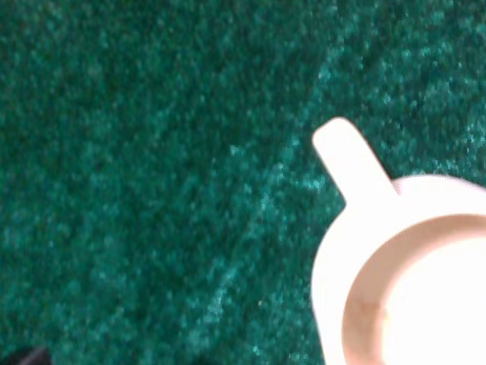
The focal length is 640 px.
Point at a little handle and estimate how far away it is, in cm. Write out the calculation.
Pixel: (352, 163)
Opposite edges: (328, 121), (373, 202)
Span in the image = √((373 − 328)² + (202 − 121)²) = 93 px
True span ≈ 2.0 cm
Distance from the camera = focal length × true span / span in the image = 640 × 2.0 / 93 = 13.8 cm
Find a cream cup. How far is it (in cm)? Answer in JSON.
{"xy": [456, 329], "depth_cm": 15.9}
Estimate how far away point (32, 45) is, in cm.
15.4
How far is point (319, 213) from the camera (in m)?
0.16
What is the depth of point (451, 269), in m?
0.16
